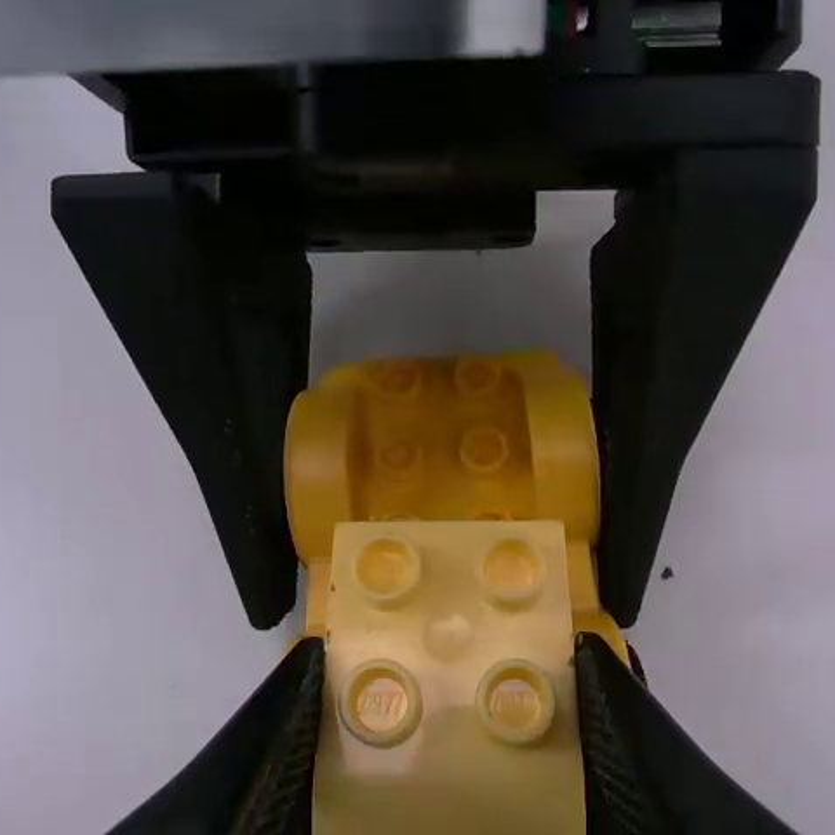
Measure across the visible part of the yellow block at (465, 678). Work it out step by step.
Actual size: about 3.1 cm
Opposite edges: (326, 678), (573, 678)
Size in the image = 573 - 326 = 247 px
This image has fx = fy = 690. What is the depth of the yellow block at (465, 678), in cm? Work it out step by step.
Depth = focal length * actual size / size in the image = 690 * 3.1 / 247 = 8.7 cm
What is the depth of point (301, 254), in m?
0.147
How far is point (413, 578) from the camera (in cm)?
8.8
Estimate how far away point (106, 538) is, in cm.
14.9
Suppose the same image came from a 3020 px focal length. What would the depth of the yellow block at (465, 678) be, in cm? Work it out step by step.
Depth = focal length * actual size / size in the image = 3020 * 3.1 / 247 = 37.9 cm
